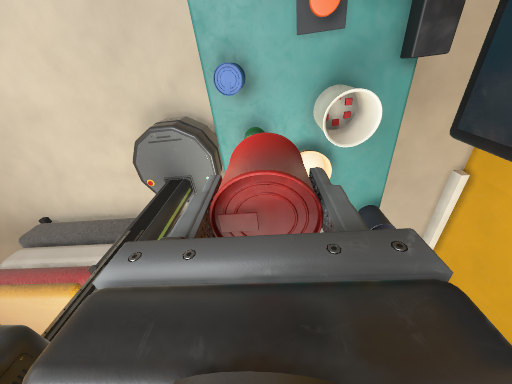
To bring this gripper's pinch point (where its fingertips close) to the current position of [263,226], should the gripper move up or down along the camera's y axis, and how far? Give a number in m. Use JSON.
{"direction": "down", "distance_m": 0.029}

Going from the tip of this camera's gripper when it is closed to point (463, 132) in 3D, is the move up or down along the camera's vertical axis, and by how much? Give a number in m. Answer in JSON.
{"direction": "up", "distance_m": 0.100}

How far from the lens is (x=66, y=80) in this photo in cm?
123.7

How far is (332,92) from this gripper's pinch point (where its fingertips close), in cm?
42.8

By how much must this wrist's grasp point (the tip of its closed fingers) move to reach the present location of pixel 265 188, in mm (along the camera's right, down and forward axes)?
(-2, 6, -50)

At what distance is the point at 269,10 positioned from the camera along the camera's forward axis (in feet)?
1.510

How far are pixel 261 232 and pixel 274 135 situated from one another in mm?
82

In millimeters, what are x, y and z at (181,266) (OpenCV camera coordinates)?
(-25, 25, 69)

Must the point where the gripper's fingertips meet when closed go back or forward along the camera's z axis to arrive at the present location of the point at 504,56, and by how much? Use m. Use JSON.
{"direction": "forward", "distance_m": 0.122}

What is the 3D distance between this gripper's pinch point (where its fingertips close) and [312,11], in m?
0.477

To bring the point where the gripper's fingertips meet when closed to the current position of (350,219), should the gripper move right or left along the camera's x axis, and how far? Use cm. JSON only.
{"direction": "right", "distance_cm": 3.8}

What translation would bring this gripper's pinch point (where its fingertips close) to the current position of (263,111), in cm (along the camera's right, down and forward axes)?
(1.3, -22.0, 41.3)

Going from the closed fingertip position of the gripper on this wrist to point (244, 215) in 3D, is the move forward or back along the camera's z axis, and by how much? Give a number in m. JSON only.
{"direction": "back", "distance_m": 0.042}

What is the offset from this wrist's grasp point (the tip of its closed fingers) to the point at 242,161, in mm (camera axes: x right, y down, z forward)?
(-16, -11, -36)

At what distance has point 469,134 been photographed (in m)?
0.358

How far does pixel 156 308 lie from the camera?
0.056m

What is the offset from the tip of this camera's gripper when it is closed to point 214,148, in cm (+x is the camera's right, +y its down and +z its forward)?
(-25.7, -25.4, 106.2)

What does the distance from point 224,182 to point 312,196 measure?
51mm

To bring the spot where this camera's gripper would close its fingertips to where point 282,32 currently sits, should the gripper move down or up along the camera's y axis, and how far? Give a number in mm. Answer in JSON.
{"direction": "up", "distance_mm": 368}

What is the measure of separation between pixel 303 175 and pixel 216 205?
5.5 centimetres
